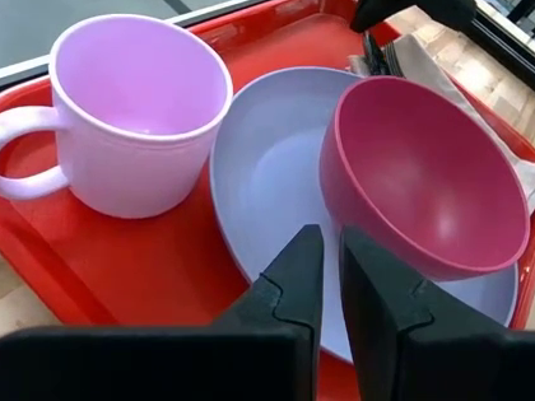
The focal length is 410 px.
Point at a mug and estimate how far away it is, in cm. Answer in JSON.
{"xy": [139, 75], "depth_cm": 24.8}
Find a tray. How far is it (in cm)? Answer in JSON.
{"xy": [117, 271], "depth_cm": 23.7}
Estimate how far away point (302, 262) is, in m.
0.082
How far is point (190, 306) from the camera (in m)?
0.243
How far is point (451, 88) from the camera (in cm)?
46.6
